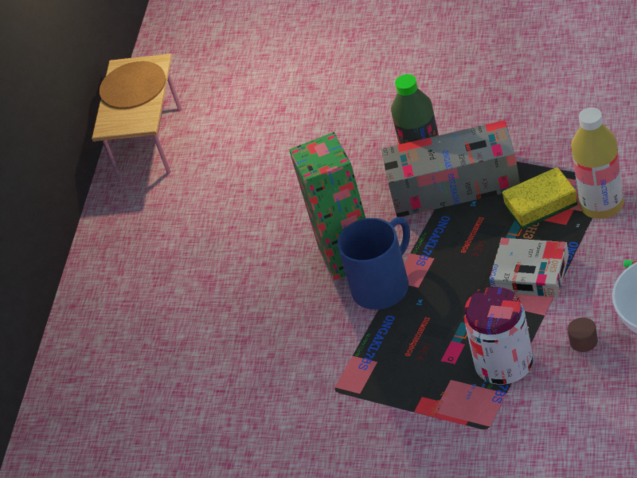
camera depth of the mug at 375,261 (m) = 2.38
the jar at 498,335 distance to camera (m) = 2.24
distance camera to the cylinder at 582,334 (m) = 2.31
direct distance the mug at 375,261–the jar at 498,335 (m) = 0.22
Distance (the box at 327,193, the point at 579,139) (m) = 0.34
